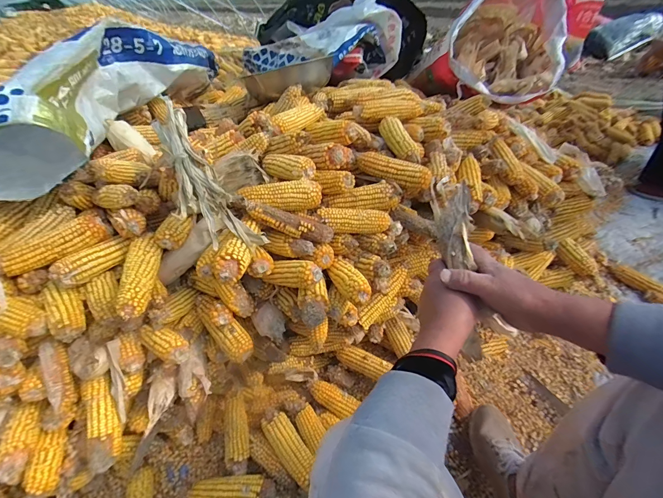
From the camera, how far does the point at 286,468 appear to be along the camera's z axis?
2.128 feet

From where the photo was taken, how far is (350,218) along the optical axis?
2.067 ft

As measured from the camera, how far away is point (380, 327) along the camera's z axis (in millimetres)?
783

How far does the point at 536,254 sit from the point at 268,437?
788 mm

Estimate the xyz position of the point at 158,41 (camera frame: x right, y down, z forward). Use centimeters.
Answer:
(-42.6, -51.1, 80.7)

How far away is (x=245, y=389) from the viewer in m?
0.790

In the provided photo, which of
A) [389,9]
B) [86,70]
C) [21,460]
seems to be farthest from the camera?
[389,9]

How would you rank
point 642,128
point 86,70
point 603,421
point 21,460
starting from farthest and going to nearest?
1. point 642,128
2. point 86,70
3. point 21,460
4. point 603,421

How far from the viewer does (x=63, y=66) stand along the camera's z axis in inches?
22.53

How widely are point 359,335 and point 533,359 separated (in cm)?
48.0

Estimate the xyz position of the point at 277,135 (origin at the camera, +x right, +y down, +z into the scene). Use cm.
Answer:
(-11.2, -23.2, 67.6)

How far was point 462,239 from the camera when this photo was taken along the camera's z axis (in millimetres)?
403

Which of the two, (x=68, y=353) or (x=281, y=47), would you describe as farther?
(x=281, y=47)

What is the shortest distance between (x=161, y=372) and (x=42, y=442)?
216mm

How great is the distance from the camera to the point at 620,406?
1.248 ft

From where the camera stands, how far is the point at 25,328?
51.8 cm

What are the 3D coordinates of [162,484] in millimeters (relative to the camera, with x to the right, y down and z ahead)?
(-364, 507, 708)

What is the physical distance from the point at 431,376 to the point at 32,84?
27.82 inches

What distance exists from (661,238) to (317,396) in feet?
4.703

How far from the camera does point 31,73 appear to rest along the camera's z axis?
522 millimetres

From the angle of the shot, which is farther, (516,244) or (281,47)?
(281,47)

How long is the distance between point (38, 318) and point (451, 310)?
632 millimetres

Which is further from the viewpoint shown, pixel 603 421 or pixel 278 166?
pixel 278 166
